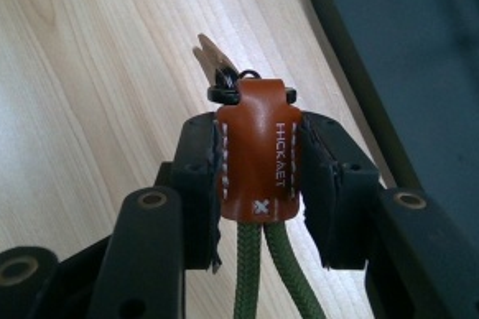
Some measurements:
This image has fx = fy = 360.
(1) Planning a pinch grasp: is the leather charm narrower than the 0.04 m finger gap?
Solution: Yes
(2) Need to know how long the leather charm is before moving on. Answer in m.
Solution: 0.034 m
